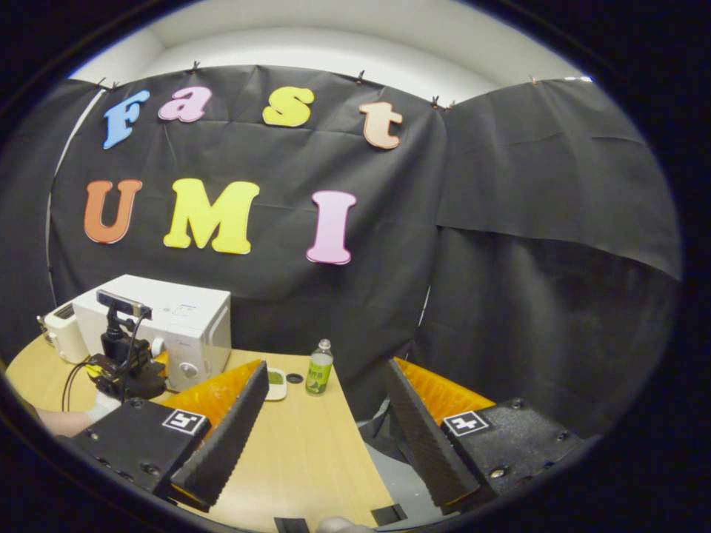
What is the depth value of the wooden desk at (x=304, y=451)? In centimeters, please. 35.6 cm.
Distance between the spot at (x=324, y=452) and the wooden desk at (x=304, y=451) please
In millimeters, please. 46 mm.
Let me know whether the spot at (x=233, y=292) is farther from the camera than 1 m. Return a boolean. False
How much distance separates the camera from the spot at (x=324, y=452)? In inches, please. 14.4 in.
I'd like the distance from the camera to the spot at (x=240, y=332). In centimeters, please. 83.4 cm.
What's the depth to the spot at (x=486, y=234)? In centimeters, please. 77.4 cm.
